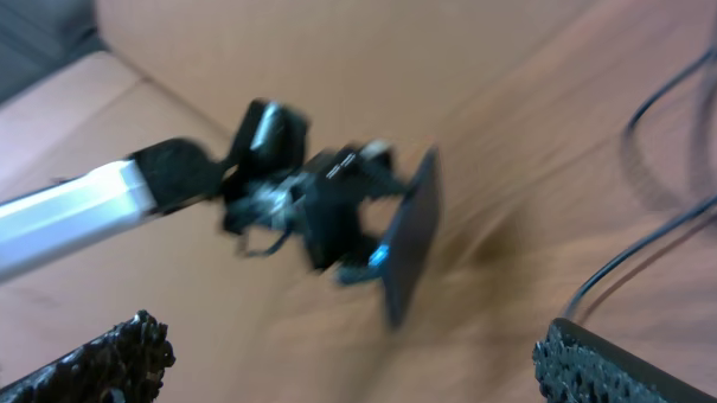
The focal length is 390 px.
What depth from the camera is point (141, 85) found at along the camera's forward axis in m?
1.079

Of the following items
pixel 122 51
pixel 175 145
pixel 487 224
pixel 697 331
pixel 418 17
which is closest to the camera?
pixel 697 331

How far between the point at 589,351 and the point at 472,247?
0.348 m

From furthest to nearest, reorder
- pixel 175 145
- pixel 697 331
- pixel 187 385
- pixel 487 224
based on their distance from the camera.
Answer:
pixel 187 385, pixel 487 224, pixel 175 145, pixel 697 331

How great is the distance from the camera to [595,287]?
0.872ft

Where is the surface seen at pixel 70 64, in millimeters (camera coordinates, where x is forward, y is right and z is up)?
(1019, -774, 368)

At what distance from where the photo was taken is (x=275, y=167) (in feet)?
1.257

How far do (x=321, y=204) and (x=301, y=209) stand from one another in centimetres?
1.7

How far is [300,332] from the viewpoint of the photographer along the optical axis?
0.732 metres

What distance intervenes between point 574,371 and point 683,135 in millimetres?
279

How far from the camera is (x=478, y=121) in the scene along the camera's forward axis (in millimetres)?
592

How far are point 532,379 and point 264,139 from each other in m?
0.304

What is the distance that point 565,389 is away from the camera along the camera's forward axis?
3.41 inches

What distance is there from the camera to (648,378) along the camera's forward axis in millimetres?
64

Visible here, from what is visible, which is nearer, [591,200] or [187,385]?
[591,200]

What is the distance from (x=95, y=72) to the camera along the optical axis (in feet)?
3.416

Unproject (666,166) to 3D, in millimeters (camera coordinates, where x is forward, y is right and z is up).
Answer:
(271, 220, 25)

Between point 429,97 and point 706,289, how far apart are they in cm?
56.6

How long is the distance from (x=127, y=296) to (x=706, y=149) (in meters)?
1.038

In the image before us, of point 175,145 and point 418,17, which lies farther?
point 418,17

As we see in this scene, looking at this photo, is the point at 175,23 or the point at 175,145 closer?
the point at 175,145

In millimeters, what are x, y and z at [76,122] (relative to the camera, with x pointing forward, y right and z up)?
(976, -724, 202)

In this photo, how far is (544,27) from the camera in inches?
21.44
